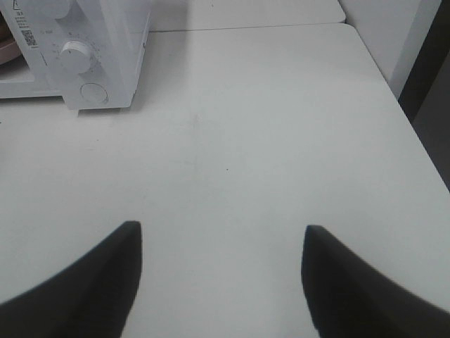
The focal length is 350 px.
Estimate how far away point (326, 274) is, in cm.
10.5
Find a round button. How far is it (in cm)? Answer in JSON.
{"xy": [77, 55], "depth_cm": 42.9}
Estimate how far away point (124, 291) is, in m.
0.095
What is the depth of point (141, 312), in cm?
34.0
